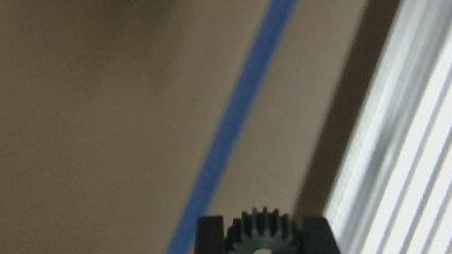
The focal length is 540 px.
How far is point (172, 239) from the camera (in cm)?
24.6
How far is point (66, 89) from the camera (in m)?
0.230
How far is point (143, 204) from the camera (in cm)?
24.2
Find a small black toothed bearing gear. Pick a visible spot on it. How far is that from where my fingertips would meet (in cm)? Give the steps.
Where the fingertips would meet: pixel (262, 252), depth ≈ 16.0 cm
Small black toothed bearing gear: pixel (262, 240), depth ≈ 13.7 cm
Forward = object depth - fingertip depth = 13.7 - 16.0 = -2.3 cm
Right of the fingertips ≈ -0.2 cm
Down from the fingertips ≈ -1.1 cm
Total distance = sqrt(forward^2 + right^2 + down^2) = sqrt((-2.3)^2 + (-0.2)^2 + (-1.1)^2) = 2.6 cm
